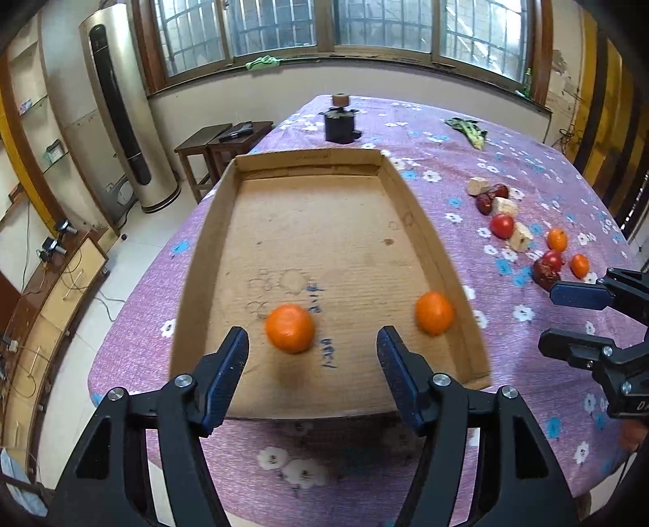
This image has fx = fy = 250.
less depth (the surface at column 201, row 122 vs the surface at column 229, row 185): surface at column 229, row 185
lens-to-surface at column 280, row 436 distance (mm): 135
the surface at column 213, row 400 depth estimate (mm): 69
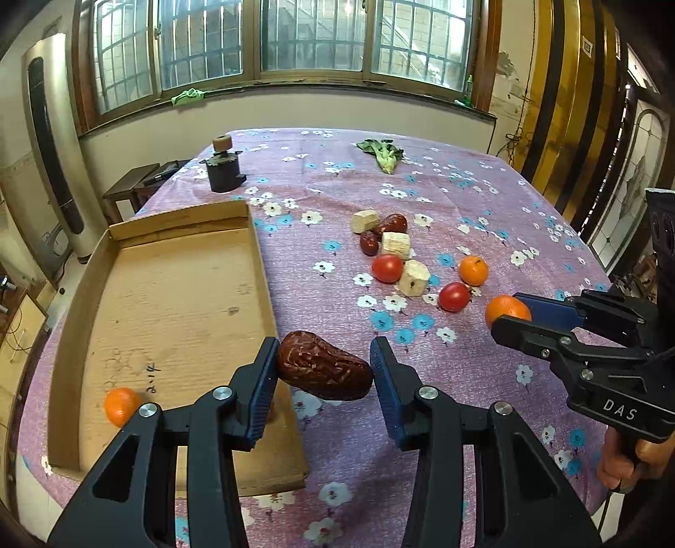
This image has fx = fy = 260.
less depth (the surface at column 331, row 151 vs the surface at column 209, row 368): surface at column 209, row 368
lens-to-surface at column 124, row 174 distance (mm): 1324
the surface at column 392, row 189 depth estimate (mm): 420
